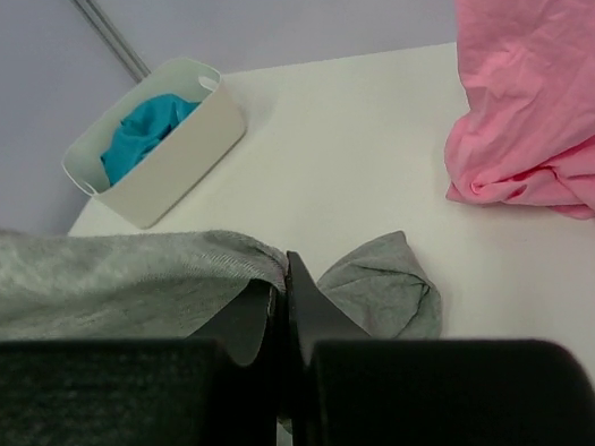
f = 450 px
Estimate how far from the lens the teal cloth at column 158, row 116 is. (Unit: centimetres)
80.0 cm from the camera.
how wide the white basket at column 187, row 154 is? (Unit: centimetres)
26.9 cm
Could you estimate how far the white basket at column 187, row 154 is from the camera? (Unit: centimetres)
It's 72.7 cm away.
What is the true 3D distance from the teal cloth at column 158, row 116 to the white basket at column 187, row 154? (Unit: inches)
Around 5.0 in, point to point.
